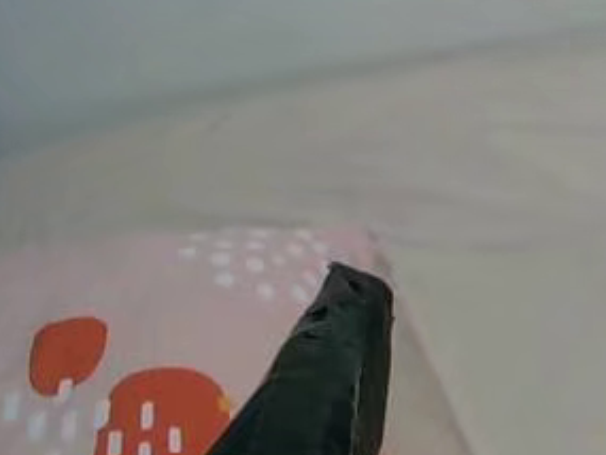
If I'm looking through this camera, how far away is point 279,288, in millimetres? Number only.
533
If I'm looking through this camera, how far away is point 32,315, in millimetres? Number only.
499
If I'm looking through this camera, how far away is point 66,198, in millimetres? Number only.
834
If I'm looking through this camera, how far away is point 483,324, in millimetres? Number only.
630
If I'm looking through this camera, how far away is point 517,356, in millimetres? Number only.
599
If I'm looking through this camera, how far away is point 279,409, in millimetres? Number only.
77
